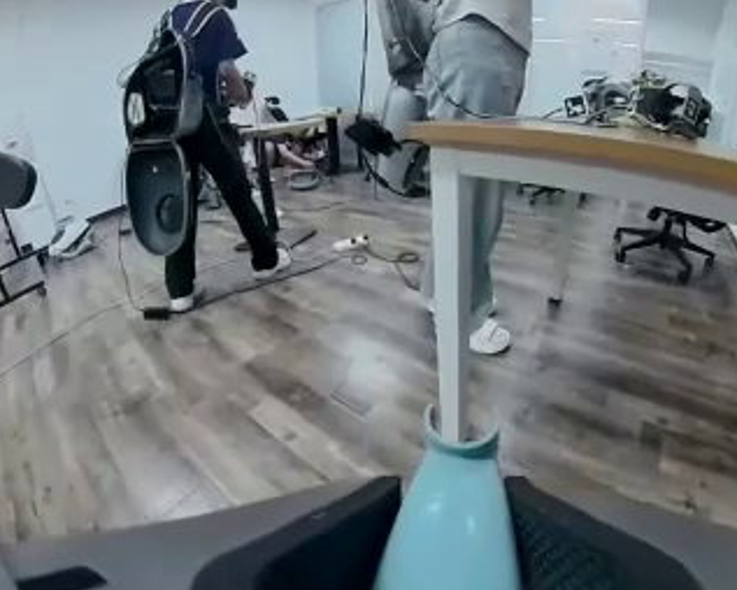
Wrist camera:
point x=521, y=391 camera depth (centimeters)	98
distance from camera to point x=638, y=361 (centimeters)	99
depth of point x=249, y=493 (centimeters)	82
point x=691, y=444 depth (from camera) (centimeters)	66
